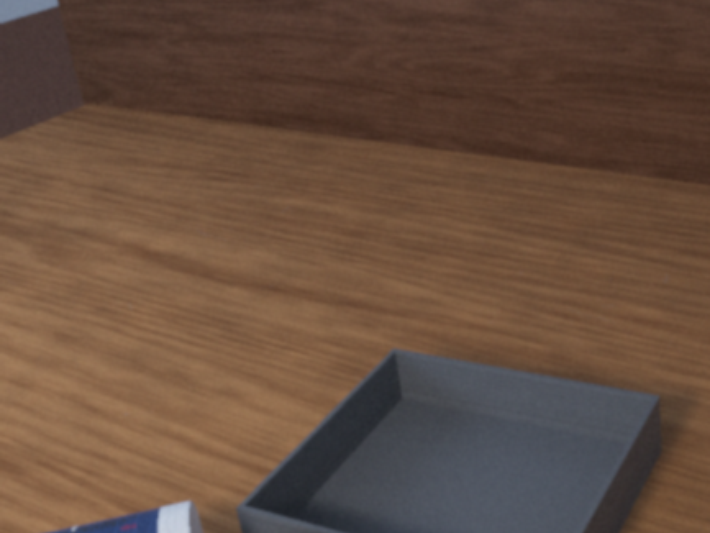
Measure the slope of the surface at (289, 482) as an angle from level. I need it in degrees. 90
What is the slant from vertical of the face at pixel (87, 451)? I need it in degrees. 90
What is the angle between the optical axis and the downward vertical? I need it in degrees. 64
